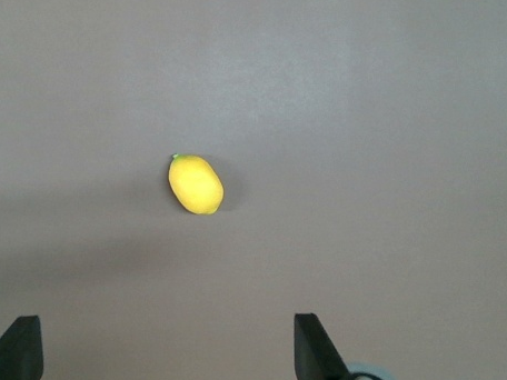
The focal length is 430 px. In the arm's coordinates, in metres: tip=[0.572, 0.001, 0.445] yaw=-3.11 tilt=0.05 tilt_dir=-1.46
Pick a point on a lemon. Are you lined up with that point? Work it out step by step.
Lemon: at (198, 189)
Spot straight below the gripper: (187, 188)
Gap right in the image ≈ 0.014 m
Gap up in the image ≈ -0.001 m
Image right, in the arm's axes = (cos(yaw), sin(yaw)) = (cos(-3.11), sin(-3.11)) = (-1.000, -0.032)
Image up, in the arm's axes = (-sin(yaw), cos(yaw)) = (0.032, -1.000)
Move = gap right · image right + gap up · image up = 0.014 · (-1.000, -0.032) + (-0.001) · (0.032, -1.000) = (-0.014, 0.001) m
New position = tip + move = (0.572, 0.001) + (-0.014, 0.001) = (0.558, 0.002) m
Length of the move = √((-0.014)² + 0.001²) = 0.014 m
Lined up (within 0.02 m)? 0.014 < 0.02, so yes
